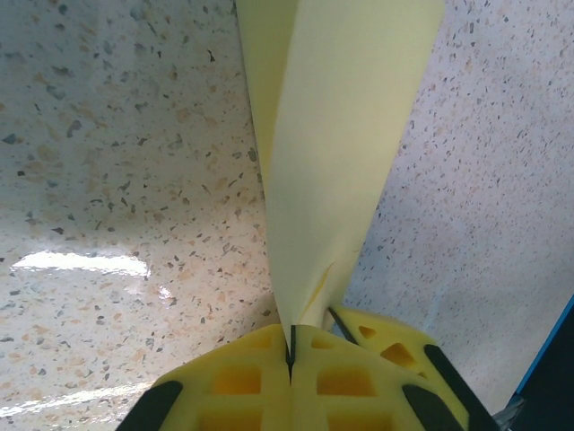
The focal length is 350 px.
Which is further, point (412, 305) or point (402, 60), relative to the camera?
point (412, 305)

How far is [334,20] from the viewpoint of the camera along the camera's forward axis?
0.392 feet

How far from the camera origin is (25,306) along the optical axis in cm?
10.1

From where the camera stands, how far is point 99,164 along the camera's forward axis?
0.320 feet

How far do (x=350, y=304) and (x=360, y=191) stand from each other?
68 millimetres

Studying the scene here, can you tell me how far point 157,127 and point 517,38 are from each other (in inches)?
7.60

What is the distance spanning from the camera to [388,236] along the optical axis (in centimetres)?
18.8

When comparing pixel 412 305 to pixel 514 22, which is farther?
pixel 412 305

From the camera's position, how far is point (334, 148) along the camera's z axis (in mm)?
143

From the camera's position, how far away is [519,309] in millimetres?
378

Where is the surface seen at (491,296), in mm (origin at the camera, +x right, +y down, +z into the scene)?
(184, 74, 312)

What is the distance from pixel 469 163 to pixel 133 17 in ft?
0.62

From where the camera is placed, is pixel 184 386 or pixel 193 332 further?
pixel 193 332

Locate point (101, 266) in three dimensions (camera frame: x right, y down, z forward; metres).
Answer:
(-0.058, 0.016, 0.109)

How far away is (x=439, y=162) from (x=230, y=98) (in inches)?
4.96

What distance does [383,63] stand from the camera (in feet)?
0.46

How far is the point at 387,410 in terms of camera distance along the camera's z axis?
57 mm

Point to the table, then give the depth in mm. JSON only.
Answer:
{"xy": [108, 162], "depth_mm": 99}

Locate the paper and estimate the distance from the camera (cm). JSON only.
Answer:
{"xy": [336, 153], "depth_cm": 14.5}
